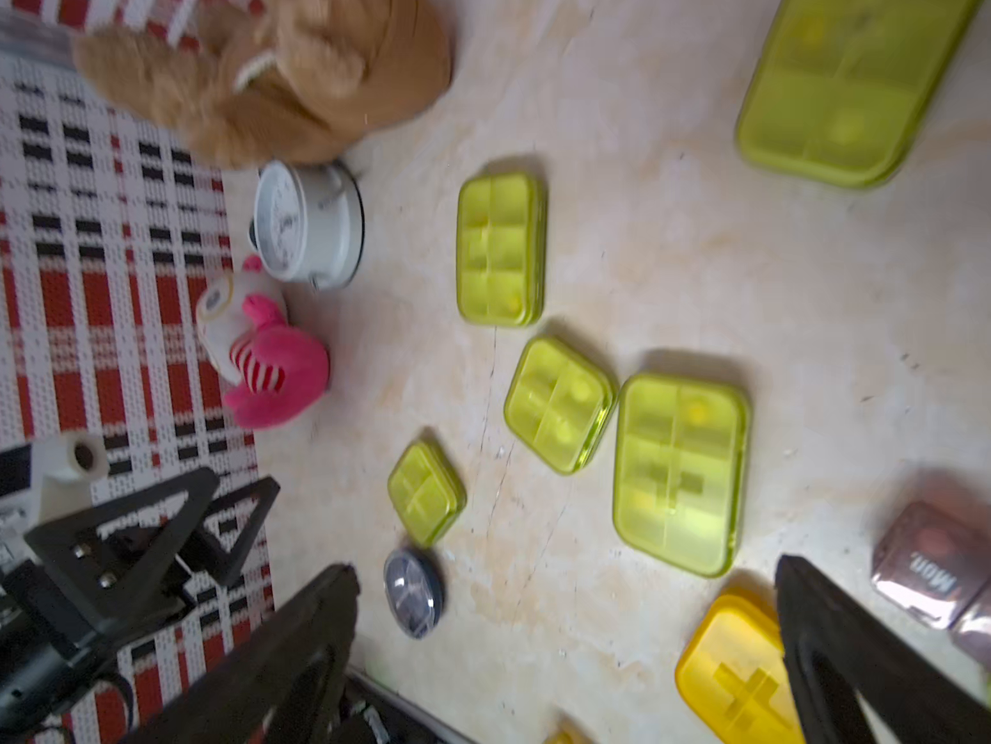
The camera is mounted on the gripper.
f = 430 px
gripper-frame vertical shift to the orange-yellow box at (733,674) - Down 15.1 centimetres
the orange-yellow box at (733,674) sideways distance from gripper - Right 8.9 centimetres
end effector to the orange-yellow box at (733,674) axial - 6.8 centimetres
